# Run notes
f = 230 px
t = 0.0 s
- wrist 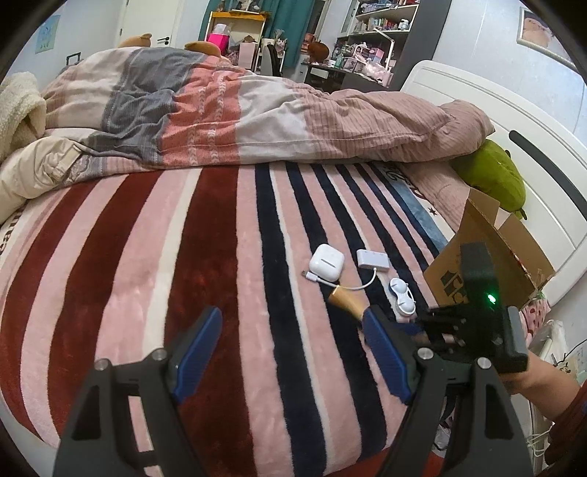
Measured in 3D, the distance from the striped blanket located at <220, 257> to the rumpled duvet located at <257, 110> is 33.6 centimetres.
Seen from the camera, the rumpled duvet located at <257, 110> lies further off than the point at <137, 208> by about 12.9 centimetres.
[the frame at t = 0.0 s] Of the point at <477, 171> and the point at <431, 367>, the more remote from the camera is the point at <477, 171>.
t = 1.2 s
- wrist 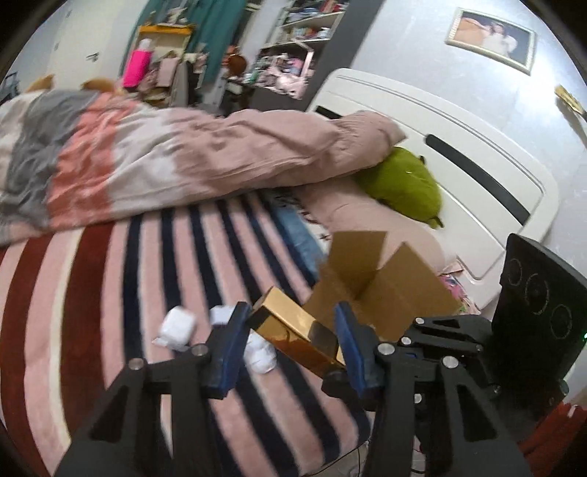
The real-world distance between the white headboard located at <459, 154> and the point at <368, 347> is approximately 91.0 centimetres.
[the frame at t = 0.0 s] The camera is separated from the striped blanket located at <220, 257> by 26.7 centimetres.
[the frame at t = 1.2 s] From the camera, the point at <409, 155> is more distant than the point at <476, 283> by 10.7 centimetres.
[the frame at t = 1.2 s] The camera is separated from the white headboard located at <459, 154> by 63.2 centimetres.
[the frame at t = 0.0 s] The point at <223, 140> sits 39.3 centimetres from the camera.
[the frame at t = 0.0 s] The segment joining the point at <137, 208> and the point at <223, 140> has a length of 21.4 centimetres.
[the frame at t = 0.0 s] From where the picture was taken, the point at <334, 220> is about 38.2 centimetres away.
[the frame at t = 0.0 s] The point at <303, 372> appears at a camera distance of 19.6 centimetres.
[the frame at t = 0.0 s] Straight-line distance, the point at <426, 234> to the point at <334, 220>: 23.5 centimetres.
